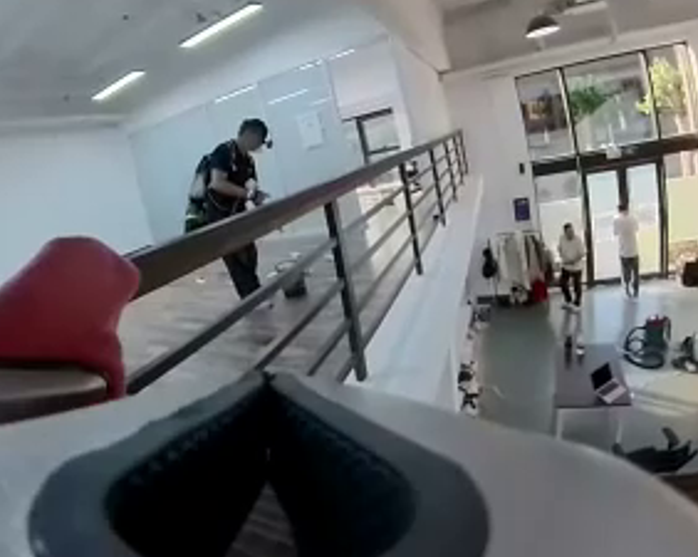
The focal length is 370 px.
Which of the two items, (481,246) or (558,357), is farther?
(481,246)

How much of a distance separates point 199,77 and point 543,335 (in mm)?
6862

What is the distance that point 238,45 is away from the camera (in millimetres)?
4468

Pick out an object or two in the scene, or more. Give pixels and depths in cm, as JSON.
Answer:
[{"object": "cloth", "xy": [38, 300], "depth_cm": 13.9}]

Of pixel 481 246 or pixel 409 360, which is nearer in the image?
pixel 409 360

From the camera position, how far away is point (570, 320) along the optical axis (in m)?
6.312

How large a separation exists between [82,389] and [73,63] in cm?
658.2

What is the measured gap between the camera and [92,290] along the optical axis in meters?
0.161

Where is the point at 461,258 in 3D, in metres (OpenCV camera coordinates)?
(0.925, -0.146, 3.113)

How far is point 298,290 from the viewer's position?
302.7cm

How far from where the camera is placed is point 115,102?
524.1 cm

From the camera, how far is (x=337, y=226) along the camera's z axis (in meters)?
1.443

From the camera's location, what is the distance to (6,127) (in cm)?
377.7

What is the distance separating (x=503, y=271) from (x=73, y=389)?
299.57 inches

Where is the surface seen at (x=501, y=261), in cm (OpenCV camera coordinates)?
(287.0, -26.0, 708.4)

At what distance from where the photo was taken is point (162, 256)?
2.246 feet

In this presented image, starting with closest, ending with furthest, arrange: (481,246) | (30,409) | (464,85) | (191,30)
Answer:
1. (30,409)
2. (191,30)
3. (464,85)
4. (481,246)

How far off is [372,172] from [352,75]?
4.255m
